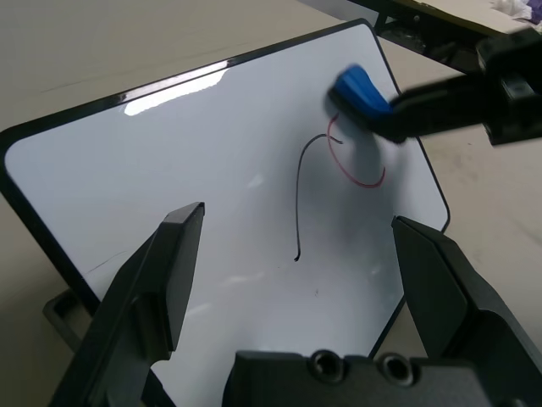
### The point at 217,169 or the point at 479,78: which one is nearer the camera?
point at 217,169

### How do the point at 228,286 and the dark stroke @ 297,203 compare, which is closer to the camera?
point at 228,286

### depth of the point at 443,121
(in mm) Just the number.
209

### camera to the point at 514,132 distance pls
(in mm) Just the number.
195

### Guess how far the point at 512,120 is from the lens. (in mm) Just the number.
187

